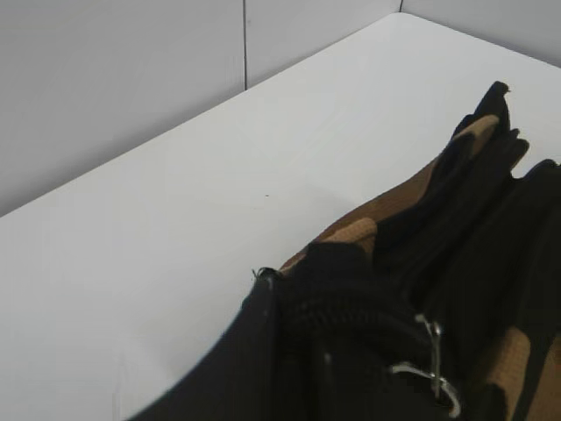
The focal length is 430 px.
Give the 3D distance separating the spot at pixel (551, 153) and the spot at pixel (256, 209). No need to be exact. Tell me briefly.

Somewhere around 40 cm.

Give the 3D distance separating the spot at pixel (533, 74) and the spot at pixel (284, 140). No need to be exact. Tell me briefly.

Somewhere around 46 cm.

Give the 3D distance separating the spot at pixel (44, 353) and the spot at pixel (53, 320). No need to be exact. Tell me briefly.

Somewhere around 3 cm.

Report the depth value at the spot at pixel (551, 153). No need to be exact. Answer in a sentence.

The depth is 57 cm.

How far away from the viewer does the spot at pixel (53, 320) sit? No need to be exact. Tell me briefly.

Maybe 37 cm.

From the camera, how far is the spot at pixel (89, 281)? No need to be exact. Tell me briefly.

About 40 cm from the camera.

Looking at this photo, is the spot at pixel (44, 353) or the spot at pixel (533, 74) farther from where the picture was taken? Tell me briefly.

The spot at pixel (533, 74).

